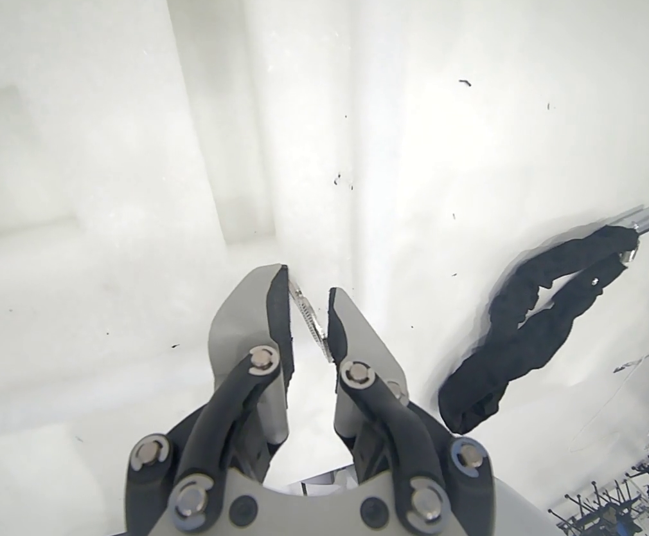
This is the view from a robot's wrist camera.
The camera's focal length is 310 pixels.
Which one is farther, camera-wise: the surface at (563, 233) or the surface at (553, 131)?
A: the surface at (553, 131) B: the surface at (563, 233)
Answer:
B
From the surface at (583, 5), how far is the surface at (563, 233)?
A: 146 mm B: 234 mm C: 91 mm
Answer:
A
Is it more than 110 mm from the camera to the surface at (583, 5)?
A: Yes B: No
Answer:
A
